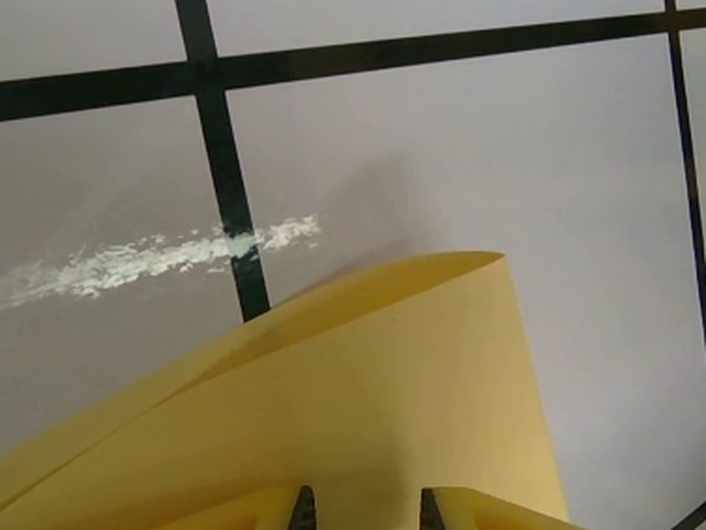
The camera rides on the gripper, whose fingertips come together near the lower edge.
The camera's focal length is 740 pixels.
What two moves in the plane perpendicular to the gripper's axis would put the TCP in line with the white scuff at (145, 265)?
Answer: 0.025 m left / 0.034 m up
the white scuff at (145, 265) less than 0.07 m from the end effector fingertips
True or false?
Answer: true
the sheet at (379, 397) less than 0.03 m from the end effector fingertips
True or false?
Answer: true
